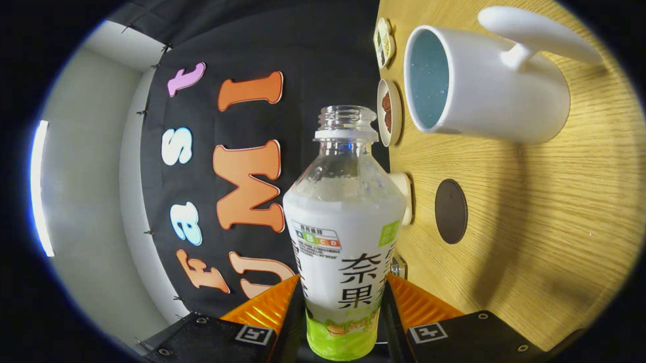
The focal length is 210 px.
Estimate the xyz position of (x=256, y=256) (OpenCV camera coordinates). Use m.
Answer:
(-0.274, 0.341, 0.786)

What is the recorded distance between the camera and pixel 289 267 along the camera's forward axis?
30.07 inches

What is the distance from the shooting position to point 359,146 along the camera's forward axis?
0.312 feet

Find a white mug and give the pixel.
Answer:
(494, 89)

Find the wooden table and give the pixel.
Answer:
(540, 236)

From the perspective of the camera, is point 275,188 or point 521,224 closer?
point 521,224

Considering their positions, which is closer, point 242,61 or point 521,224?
point 521,224

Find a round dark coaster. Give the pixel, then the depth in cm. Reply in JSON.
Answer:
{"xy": [450, 210], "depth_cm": 26.8}

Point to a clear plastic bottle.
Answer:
[343, 230]

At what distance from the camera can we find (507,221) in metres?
0.142

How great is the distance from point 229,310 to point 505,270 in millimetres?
1202

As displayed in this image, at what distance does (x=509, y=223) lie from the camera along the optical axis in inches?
5.45

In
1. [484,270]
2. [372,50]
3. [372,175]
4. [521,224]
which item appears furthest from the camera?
[372,50]

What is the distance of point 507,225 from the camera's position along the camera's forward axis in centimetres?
14.2

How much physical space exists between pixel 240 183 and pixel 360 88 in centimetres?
58.6

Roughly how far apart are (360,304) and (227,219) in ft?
2.645

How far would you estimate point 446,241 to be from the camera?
0.273 m

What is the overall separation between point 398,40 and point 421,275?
658 millimetres

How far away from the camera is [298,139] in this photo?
0.725 m

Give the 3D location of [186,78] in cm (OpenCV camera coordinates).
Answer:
(-72.3, -60.6, 81.9)

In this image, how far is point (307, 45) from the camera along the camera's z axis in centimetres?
70.5
